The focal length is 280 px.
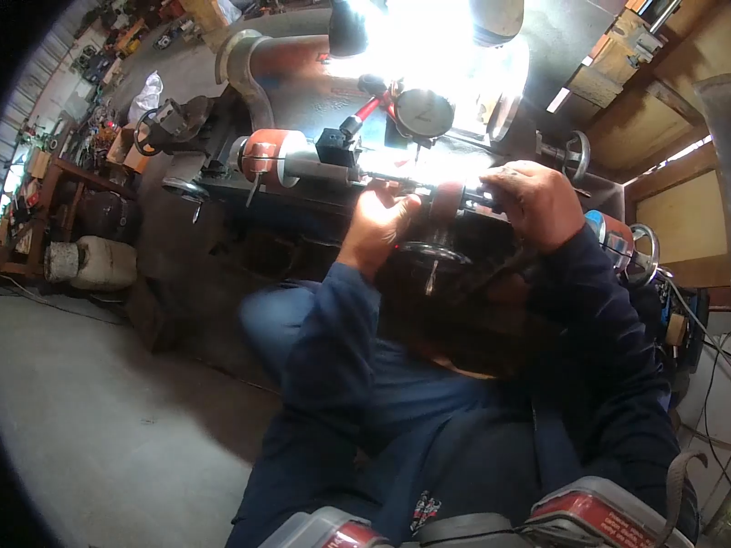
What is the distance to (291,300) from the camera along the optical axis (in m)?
0.413

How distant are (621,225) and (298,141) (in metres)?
0.462

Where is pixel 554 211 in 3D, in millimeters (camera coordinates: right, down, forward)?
(179, -63, 221)

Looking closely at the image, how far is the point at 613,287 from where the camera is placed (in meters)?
0.216

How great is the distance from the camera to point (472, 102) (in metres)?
0.359

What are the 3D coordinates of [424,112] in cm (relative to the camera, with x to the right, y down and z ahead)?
(4.9, -14.9, 22.4)

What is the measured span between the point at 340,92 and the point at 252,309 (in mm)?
382

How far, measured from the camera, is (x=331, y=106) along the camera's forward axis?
0.443 m

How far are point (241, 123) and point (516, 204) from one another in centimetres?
63.8

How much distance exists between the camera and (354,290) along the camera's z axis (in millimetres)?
355

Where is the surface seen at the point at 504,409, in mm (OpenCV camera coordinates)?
(199, 201, 342)

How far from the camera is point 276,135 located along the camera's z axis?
0.322 metres

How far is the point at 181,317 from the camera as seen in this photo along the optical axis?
3.519 feet

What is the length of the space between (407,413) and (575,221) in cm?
30.7

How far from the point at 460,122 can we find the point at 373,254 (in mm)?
277

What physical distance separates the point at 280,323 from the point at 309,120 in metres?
0.380

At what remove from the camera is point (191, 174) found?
524 mm

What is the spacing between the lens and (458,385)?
16.24 inches
